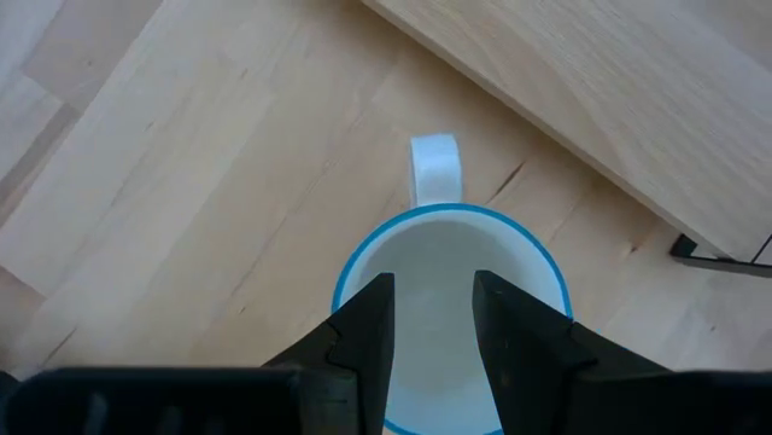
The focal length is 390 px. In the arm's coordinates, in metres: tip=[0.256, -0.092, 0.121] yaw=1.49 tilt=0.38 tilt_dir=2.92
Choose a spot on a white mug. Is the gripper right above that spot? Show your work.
White mug: pixel (449, 239)
Going straight down, the gripper lands at: (414, 278)
Gap right in the picture ≈ 0.012 m
Gap up in the picture ≈ 0.014 m
Picture right, in the arm's axes = (cos(yaw), sin(yaw)) = (cos(1.49), sin(1.49)) = (0.081, 0.997)
Picture up, in the arm's axes = (-sin(yaw), cos(yaw)) = (-0.997, 0.081)
Move = gap right * picture right + gap up * picture up = 0.012 * (0.081, 0.997) + 0.014 * (-0.997, 0.081) = (-0.013, 0.013) m
Target = tip + move = (0.256, -0.092) + (-0.013, 0.013) = (0.243, -0.079) m
Length of the move = sqrt((-0.013)^2 + 0.013^2) = 0.018 m
Lined up (within 0.02 m)? 0.018 < 0.02, so yes
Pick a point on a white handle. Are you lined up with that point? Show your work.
White handle: pixel (438, 187)
Going straight down, the gripper lands at: (414, 278)
Gap right in the picture ≈ 0.009 m
Gap up in the picture ≈ 0.033 m
Picture right, in the arm's axes = (cos(yaw), sin(yaw)) = (cos(1.49), sin(1.49)) = (0.081, 0.997)
Picture up, in the arm's axes = (-sin(yaw), cos(yaw)) = (-0.997, 0.081)
Move = gap right * picture right + gap up * picture up = 0.009 * (0.081, 0.997) + 0.033 * (-0.997, 0.081) = (-0.032, 0.012) m
Target = tip + move = (0.256, -0.092) + (-0.032, 0.012) = (0.224, -0.080) m
Length of the move = sqrt((-0.032)^2 + 0.012^2) = 0.034 m
Lined up (within 0.02 m)? 0.034 >= 0.02, so no
